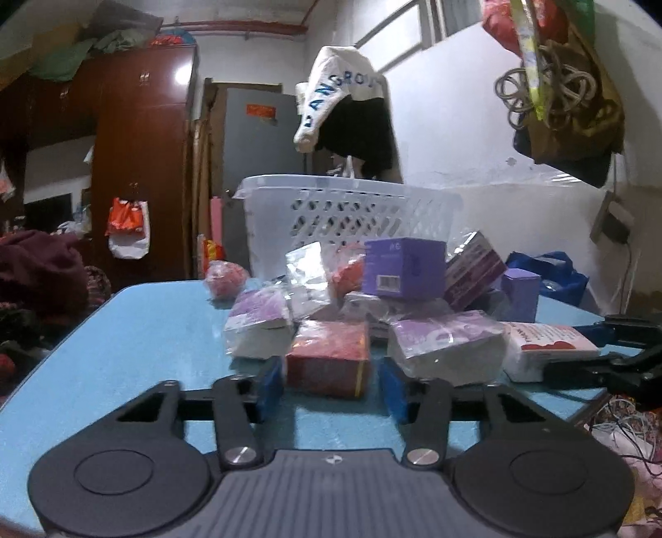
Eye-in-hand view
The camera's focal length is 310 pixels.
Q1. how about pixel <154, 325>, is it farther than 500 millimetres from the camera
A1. no

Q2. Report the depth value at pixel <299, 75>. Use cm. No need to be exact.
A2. Pixel <299, 75> sits 257 centimetres from the camera.

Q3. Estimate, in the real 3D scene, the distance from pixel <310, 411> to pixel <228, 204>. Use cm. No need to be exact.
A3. Pixel <310, 411> and pixel <228, 204> are 265 centimetres apart.

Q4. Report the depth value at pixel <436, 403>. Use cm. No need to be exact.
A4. Pixel <436, 403> has a depth from the camera of 8 centimetres.

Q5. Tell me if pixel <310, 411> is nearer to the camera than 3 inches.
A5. no

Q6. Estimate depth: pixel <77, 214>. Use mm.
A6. In camera coordinates, pixel <77, 214> has a depth of 1946 millimetres.

